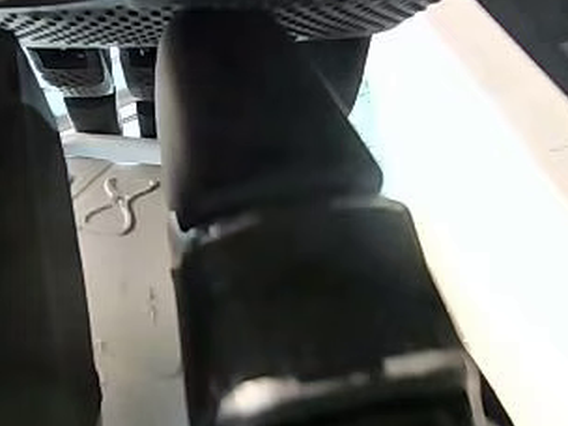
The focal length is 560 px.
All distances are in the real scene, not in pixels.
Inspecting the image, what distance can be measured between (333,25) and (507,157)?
36.5 centimetres

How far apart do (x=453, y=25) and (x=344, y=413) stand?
1.578 ft

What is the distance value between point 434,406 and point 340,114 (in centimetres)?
3.1

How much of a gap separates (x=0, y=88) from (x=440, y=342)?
47 millimetres

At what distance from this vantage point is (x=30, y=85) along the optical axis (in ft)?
0.19

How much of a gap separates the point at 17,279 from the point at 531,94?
16.21 inches

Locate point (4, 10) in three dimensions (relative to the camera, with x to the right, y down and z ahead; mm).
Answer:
(-34, -24, 64)

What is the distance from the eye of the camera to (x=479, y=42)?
0.46 metres

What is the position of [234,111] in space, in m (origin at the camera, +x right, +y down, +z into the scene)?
(-0.006, -0.011, 0.061)

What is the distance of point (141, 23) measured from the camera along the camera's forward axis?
0.08 meters

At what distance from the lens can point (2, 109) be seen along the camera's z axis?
52 millimetres

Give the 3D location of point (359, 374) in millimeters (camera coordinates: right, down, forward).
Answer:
(6, 13, 48)

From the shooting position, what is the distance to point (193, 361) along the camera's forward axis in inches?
2.12

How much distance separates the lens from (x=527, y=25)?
49.9 cm

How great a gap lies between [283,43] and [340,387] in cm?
3.9

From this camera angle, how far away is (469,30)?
46.8cm

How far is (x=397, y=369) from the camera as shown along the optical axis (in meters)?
0.05

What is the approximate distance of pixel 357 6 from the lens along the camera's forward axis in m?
0.07
